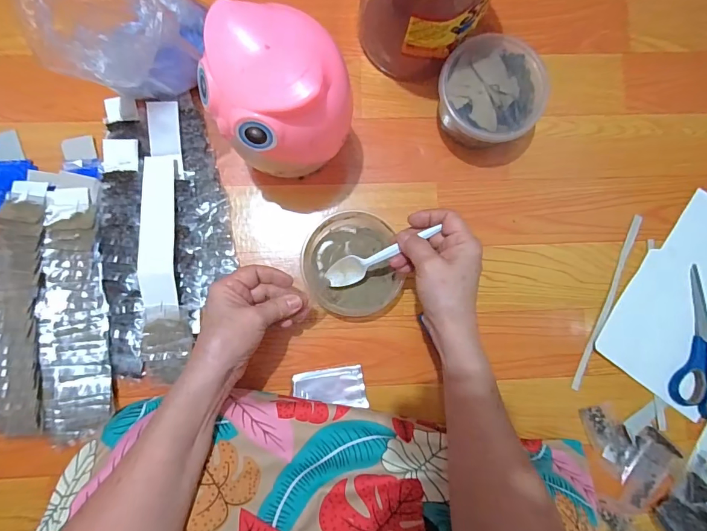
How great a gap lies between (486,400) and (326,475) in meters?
0.177

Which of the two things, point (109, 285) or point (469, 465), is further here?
point (109, 285)

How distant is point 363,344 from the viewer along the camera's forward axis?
46.9 centimetres

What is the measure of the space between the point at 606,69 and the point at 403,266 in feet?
1.266

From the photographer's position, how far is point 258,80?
30.1 centimetres

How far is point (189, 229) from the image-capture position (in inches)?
17.58

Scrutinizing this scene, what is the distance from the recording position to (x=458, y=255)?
13.88 inches

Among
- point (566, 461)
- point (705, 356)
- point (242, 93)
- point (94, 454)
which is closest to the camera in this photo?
point (242, 93)

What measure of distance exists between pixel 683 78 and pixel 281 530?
0.772 m

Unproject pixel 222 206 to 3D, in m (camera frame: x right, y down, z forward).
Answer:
(-0.154, -0.069, 0.464)

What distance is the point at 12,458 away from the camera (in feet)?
1.477

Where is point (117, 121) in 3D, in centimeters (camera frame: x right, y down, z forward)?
(-28.0, -17.1, 47.1)

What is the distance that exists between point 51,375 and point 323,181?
1.192 feet

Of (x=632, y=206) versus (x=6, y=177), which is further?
(x=632, y=206)

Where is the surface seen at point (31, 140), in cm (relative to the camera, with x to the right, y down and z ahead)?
(-39.8, -15.4, 48.9)

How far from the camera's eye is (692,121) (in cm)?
49.3

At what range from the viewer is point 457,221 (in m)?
0.364

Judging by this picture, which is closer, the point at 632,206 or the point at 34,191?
the point at 34,191

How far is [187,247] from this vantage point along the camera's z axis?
442 millimetres

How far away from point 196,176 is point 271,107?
0.642ft

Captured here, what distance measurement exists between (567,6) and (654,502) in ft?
1.995

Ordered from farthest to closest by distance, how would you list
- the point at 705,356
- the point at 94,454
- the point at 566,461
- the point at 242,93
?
the point at 705,356, the point at 566,461, the point at 94,454, the point at 242,93

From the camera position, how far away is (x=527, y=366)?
1.539ft
